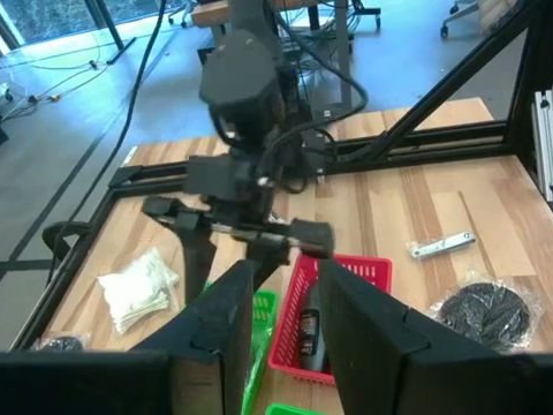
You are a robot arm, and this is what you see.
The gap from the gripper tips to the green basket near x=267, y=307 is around 13.8 in.
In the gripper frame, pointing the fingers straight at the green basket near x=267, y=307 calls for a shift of 0.1 in right and 8.1 in down.
